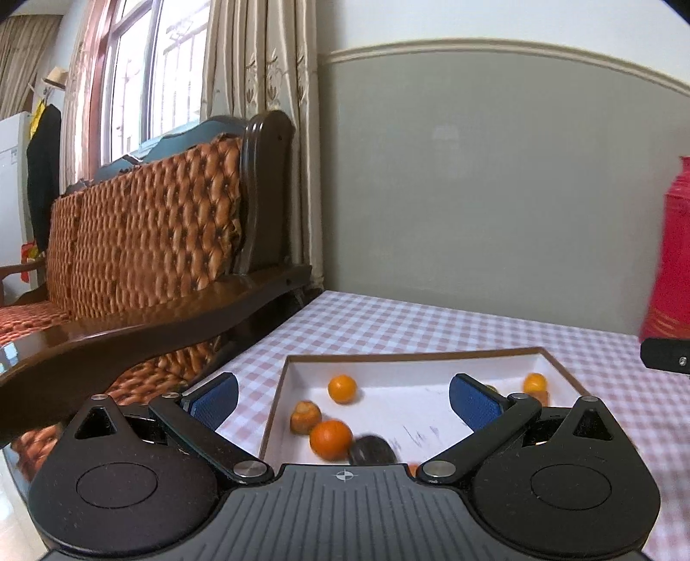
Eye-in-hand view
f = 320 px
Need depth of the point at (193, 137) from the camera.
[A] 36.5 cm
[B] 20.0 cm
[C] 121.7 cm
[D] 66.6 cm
D
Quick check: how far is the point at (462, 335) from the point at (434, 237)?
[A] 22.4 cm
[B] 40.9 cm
A
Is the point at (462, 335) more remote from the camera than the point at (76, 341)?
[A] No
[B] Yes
B
